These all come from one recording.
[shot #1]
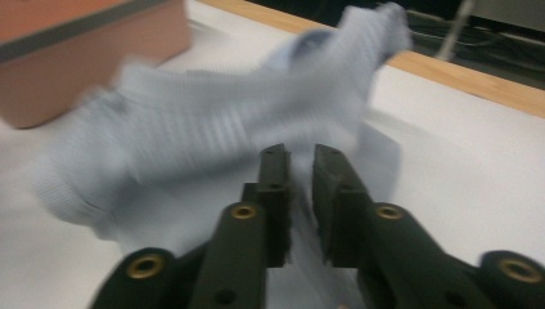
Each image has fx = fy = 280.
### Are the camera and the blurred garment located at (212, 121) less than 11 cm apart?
no

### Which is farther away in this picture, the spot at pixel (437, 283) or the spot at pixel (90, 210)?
the spot at pixel (90, 210)

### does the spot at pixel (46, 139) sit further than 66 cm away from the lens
no

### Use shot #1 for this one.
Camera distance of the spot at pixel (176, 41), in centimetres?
37.9 cm

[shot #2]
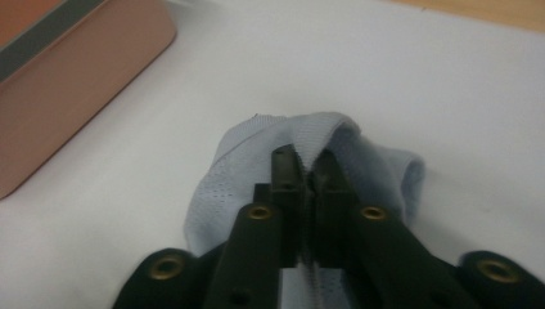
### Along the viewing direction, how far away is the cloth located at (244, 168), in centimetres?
11.9 cm

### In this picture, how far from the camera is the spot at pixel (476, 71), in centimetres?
19.9 cm

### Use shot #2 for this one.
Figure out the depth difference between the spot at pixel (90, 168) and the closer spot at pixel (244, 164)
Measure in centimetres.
12.0 cm

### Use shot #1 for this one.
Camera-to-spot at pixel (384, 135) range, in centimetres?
28.1 cm

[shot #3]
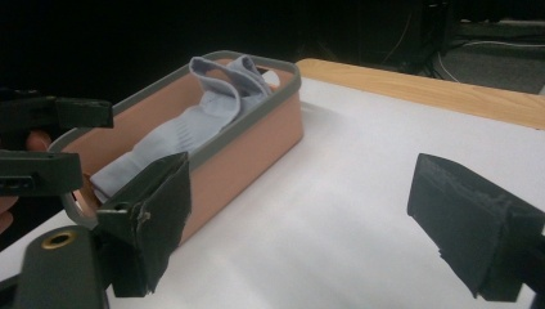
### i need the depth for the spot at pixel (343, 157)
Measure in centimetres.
31.9 cm

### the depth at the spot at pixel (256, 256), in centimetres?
25.4 cm

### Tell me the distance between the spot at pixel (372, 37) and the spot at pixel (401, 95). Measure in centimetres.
115.0 cm

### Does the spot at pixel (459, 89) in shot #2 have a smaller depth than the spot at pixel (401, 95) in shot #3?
yes

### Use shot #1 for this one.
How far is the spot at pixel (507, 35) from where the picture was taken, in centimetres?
156.9 cm

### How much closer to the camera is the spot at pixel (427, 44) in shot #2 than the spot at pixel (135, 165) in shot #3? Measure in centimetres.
10.5 cm

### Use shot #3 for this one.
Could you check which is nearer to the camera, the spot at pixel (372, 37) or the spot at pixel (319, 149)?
the spot at pixel (319, 149)

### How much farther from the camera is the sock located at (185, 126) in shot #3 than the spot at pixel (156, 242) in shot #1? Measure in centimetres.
14.5 cm

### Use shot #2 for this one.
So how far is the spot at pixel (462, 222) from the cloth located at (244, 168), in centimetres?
12.8 cm

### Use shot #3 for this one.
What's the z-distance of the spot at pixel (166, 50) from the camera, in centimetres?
83.2 cm

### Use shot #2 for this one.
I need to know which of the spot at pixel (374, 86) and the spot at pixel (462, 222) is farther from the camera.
the spot at pixel (374, 86)

